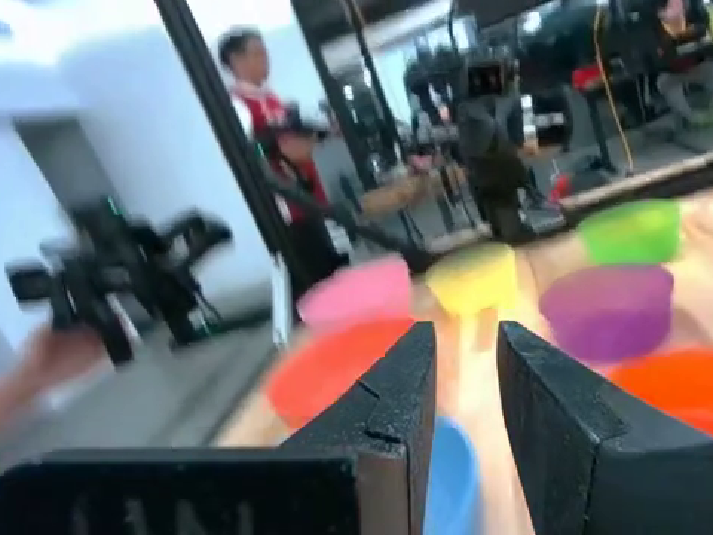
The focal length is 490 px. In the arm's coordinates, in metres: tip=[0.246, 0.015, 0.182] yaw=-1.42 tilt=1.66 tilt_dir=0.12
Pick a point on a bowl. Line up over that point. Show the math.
Bowl: at (602, 327)
Going straight down, the gripper lands: below the picture
Error right in the picture ≈ 0.091 m
Error up in the picture ≈ 0.278 m
Picture right, in the arm's axes = (cos(yaw), sin(yaw)) = (cos(-1.42), sin(-1.42)) = (0.150, -0.989)
Picture up, in the arm's axes = (-sin(yaw), cos(yaw)) = (0.989, 0.150)
Move = error right * picture right + error up * picture up = 0.091 * (0.150, -0.989) + 0.278 * (0.989, 0.150) = (0.289, -0.048) m
Target = tip + move = (0.246, 0.015) + (0.289, -0.048) = (0.535, -0.033) m
Distance to move = sqrt(0.289^2 + (-0.048)^2) = 0.293 m
Lined up to begin with (within 0.02 m)? 0.293 >= 0.02, so no
